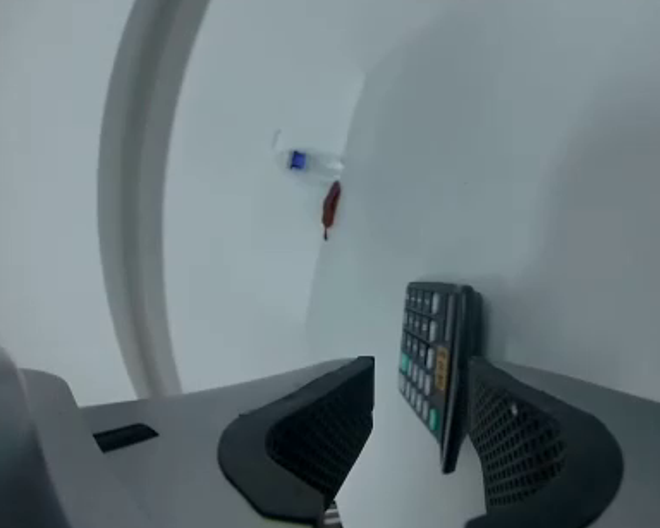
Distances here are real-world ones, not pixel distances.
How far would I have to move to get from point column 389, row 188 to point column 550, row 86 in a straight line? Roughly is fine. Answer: Roughly 10 in in a straight line.
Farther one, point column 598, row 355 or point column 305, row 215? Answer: My answer is point column 305, row 215.
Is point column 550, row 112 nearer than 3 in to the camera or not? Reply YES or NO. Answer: NO
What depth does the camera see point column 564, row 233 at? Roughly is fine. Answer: Somewhere near 4 in.
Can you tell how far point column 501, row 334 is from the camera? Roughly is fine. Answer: Maybe 6 in.
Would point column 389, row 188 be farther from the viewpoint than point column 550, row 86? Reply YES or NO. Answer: YES
